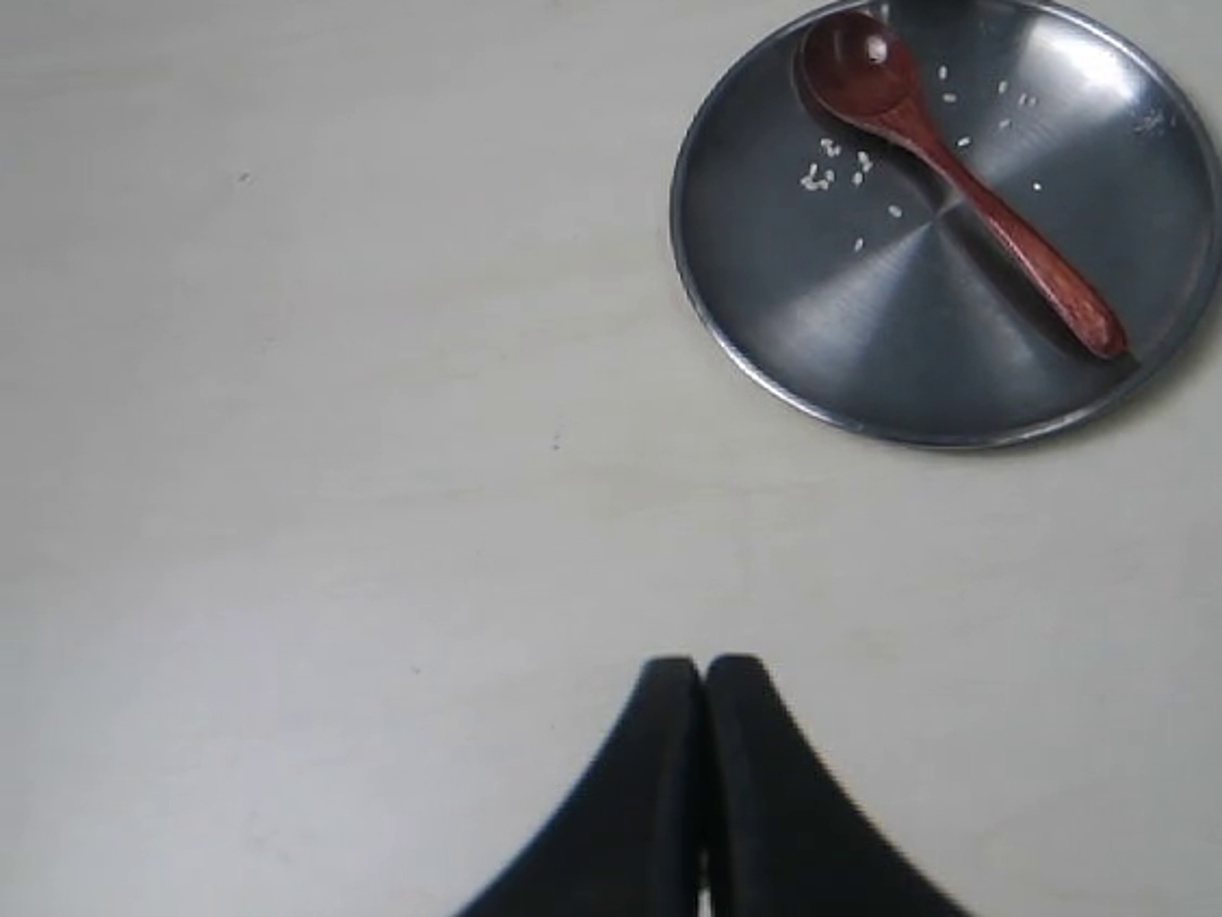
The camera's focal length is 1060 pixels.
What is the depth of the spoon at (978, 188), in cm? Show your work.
Physical span ~ 17.6 cm
Opposite edges: (815, 25), (1126, 336)
Apparent span = sqrt((1126 - 815)**2 + (336 - 25)**2) = 440 px
Distance = focal length * physical span / apparent span = 1060 * 17.6 / 440 = 42.4 cm
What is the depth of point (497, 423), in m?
0.40
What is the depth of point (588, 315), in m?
0.41
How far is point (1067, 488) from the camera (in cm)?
37.1
